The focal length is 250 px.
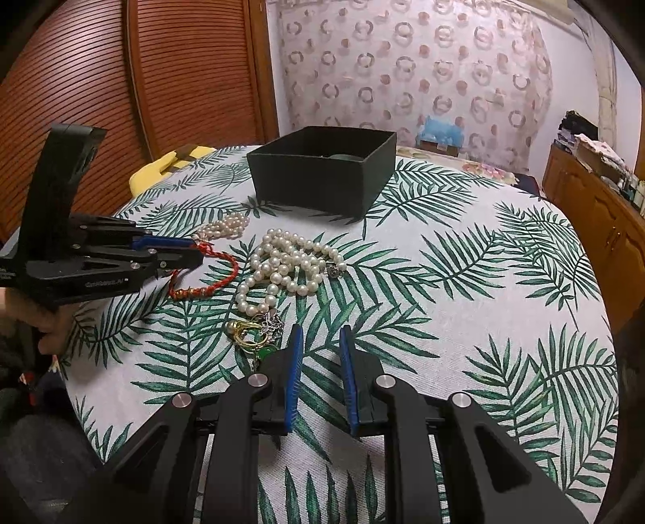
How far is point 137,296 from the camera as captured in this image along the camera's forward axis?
0.177 meters

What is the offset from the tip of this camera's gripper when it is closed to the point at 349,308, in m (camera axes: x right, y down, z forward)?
(0.017, -0.013, 0.026)

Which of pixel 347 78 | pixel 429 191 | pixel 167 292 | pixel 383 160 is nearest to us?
pixel 167 292

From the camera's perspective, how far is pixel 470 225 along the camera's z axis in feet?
0.688

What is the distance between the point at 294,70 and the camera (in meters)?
1.695

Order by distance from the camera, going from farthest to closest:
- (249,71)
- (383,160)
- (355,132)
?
(249,71) > (355,132) > (383,160)

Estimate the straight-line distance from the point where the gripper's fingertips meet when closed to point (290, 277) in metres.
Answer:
0.057

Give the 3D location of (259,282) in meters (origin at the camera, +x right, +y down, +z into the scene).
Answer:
(-0.045, 0.008, 0.176)

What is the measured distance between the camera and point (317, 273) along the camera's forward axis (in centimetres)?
17.3

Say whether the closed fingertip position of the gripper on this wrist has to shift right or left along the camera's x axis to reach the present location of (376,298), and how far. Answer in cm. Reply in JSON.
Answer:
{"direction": "right", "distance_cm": 3.5}

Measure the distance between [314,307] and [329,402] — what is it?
2.48 inches

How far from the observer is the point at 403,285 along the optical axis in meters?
0.165

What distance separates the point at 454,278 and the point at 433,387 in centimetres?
8.6

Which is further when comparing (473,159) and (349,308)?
(473,159)

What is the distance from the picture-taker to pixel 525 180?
37.40 inches

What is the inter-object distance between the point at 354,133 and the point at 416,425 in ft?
1.035

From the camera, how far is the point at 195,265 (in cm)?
19.3

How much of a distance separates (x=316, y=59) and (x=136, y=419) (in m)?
2.419

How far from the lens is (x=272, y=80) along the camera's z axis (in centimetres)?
176.9

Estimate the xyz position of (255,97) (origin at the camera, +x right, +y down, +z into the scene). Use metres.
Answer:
(-0.371, -0.987, 1.114)

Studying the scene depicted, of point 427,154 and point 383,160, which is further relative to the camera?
point 427,154

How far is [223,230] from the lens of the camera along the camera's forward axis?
0.733 ft

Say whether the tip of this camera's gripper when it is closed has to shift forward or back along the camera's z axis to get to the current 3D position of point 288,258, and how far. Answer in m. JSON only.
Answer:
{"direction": "forward", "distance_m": 0.043}

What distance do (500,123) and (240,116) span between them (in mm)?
1863

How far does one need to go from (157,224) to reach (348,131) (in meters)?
0.275

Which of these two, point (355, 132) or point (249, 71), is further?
point (249, 71)

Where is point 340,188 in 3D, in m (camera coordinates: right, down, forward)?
(0.017, -0.073, 0.211)
